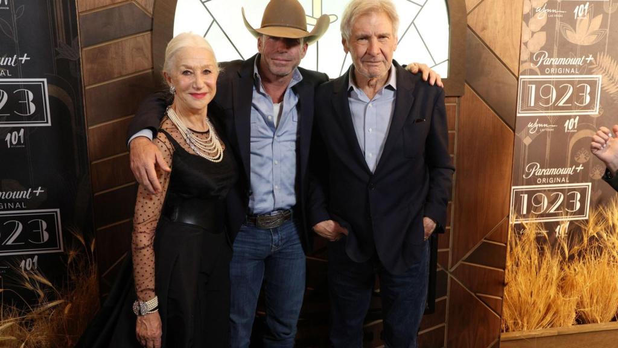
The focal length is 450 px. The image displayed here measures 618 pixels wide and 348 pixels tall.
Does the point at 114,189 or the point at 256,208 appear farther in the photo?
the point at 114,189

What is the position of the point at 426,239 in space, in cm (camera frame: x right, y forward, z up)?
(50, 192, -28)

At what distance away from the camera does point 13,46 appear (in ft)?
7.06

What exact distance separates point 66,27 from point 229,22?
0.77 metres

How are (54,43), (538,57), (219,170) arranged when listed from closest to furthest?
(219,170) → (54,43) → (538,57)

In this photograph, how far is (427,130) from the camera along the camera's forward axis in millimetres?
1868

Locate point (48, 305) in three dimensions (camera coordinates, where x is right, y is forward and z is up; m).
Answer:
(-1.32, 2.28, -0.67)

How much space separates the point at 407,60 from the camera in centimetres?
249

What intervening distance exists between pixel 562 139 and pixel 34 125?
312cm

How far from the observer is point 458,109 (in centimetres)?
246

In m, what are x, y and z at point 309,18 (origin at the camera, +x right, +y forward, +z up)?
(0.00, 2.37, 0.82)

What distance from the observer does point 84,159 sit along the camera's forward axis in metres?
2.28

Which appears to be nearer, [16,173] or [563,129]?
[16,173]

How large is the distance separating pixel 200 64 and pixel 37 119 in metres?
1.17

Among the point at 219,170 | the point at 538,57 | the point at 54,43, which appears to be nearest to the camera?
the point at 219,170

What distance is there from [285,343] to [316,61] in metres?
1.45

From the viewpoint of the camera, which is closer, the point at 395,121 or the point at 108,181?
the point at 395,121

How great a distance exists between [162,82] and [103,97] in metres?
0.31

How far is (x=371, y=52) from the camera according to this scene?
1.76 m

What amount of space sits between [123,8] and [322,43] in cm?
100

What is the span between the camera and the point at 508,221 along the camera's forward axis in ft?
8.57

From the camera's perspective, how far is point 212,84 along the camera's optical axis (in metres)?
1.63

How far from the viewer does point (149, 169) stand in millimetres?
1400
